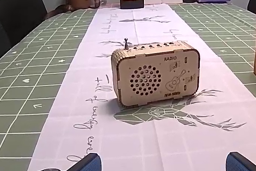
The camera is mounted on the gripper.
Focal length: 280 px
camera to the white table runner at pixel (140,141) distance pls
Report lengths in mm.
approximately 304 mm

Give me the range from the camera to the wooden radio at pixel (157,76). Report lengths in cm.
approximately 36.2 cm

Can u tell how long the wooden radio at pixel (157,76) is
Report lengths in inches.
approximately 4.7 in

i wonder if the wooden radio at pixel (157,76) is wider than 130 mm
no

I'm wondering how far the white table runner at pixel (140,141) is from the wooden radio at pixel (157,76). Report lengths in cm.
approximately 9.6 cm

